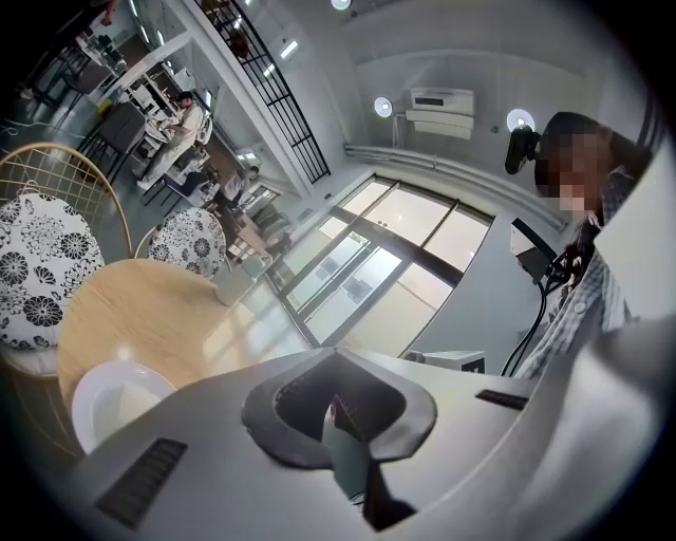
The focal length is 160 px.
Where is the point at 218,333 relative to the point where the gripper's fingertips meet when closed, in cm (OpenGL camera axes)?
(-28.6, -9.7, -20.5)

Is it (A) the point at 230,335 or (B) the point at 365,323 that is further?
(B) the point at 365,323

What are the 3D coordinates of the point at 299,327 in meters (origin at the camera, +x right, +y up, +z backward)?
(-0.692, -1.100, -2.949)

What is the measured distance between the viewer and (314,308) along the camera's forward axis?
119.17 inches

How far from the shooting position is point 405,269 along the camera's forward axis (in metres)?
2.73

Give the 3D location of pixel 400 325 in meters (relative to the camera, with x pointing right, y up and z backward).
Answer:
(1.039, -0.885, -2.350)

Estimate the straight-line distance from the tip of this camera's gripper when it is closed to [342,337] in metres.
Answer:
2.71

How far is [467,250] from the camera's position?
2.42 metres

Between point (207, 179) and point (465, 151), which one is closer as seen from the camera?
point (207, 179)

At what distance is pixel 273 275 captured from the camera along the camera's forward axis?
368.0cm

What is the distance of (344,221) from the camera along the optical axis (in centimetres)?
367.1

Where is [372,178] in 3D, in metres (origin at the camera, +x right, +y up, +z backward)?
(1.046, 2.608, -4.082)

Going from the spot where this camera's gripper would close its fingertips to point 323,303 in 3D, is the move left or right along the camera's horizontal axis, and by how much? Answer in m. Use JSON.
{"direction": "left", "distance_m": 0.228}

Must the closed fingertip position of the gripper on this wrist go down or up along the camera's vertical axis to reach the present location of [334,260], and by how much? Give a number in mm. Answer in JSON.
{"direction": "up", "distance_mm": 259}

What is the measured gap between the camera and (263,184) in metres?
4.80

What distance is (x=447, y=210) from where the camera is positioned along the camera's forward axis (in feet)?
9.64

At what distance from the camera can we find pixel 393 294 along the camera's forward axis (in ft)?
8.59

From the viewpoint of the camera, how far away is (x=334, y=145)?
4.00 meters

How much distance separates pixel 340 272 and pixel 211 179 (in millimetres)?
5486

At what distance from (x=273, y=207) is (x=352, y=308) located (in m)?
3.18

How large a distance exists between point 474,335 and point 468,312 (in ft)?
1.04

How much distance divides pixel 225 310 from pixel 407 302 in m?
2.59

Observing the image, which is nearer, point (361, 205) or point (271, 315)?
point (271, 315)

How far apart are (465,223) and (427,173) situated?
4.881 ft

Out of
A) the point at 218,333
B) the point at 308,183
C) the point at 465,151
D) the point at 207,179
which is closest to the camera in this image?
the point at 218,333

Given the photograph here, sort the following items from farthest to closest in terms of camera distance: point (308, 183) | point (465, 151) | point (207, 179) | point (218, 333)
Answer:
point (308, 183), point (465, 151), point (207, 179), point (218, 333)

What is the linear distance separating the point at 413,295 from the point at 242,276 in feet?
8.57
